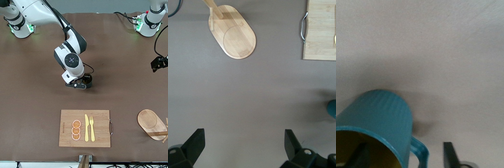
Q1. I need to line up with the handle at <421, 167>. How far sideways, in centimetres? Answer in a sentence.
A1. The side offset from the fingertips to the handle at <421, 167> works out to 1.5 centimetres to the right.

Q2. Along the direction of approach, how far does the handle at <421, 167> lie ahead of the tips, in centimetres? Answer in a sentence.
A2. The remaining forward travel before the fingers are even with the handle at <421, 167> is 2.6 centimetres.

